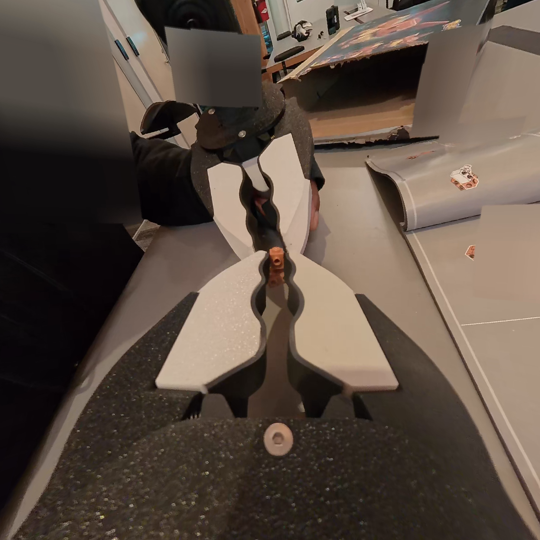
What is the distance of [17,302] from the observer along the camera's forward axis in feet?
0.646

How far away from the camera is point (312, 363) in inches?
2.71

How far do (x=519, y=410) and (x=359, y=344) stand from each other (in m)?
0.113

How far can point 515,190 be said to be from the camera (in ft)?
0.561

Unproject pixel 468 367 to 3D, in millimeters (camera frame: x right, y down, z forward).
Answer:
(112, 55, 133)

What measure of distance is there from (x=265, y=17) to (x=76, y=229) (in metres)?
2.952

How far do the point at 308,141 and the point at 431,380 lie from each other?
0.504 feet

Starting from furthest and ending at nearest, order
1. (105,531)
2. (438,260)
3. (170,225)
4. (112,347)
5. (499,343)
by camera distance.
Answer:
(170,225) > (112,347) > (438,260) > (499,343) > (105,531)

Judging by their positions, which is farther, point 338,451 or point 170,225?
point 170,225

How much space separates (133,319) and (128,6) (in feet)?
12.367

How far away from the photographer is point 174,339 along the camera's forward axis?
76 millimetres

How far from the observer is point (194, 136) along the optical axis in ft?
9.971

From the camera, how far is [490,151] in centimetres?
18.3

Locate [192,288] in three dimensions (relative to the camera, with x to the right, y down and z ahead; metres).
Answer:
(-0.082, 0.019, 0.262)

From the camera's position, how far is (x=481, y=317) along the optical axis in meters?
0.147

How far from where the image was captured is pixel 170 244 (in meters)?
0.337

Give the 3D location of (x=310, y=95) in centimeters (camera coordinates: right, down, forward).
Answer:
(8.1, -34.7, 48.4)

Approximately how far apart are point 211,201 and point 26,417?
224 millimetres

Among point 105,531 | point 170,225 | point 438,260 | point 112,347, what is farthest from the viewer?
point 170,225

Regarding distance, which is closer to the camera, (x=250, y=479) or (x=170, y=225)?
(x=250, y=479)

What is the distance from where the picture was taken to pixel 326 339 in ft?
0.249

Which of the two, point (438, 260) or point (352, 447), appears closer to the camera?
point (352, 447)

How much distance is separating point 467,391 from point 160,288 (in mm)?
281
